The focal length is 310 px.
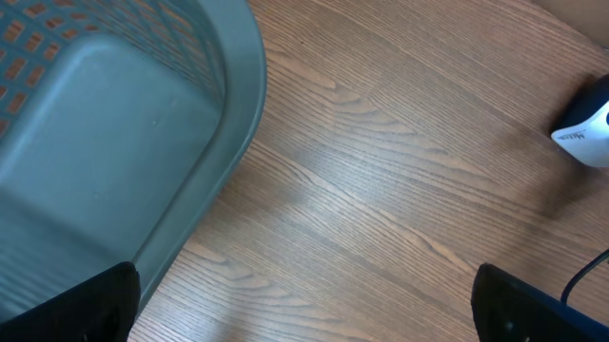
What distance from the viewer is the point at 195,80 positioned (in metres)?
0.346

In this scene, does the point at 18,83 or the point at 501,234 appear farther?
the point at 501,234

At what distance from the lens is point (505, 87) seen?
1.473 ft

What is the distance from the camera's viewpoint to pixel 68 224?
0.395 meters

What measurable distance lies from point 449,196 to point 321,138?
20.4 centimetres

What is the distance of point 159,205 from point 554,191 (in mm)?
567

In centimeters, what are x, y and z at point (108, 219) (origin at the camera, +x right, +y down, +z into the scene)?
(-26.1, 6.3, 40.0)

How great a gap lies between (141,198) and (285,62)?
0.265m

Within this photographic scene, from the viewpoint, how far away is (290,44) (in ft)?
1.391

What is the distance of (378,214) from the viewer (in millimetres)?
438

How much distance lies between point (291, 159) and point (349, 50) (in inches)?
6.77

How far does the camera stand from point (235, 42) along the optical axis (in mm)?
142

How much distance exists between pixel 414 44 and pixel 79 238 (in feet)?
1.720

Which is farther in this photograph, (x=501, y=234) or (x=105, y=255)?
(x=501, y=234)

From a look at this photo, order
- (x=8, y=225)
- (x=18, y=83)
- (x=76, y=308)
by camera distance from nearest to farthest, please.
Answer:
(x=76, y=308)
(x=18, y=83)
(x=8, y=225)

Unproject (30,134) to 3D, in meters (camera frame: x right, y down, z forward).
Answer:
(-0.353, -0.048, 0.390)

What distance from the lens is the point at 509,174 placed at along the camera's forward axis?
451 mm

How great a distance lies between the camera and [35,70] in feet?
1.180

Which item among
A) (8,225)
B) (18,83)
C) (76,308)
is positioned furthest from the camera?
(8,225)

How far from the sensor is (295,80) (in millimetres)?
425

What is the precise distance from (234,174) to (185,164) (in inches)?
2.55

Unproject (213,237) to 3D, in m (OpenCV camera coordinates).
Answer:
(-0.129, 0.091, 0.423)
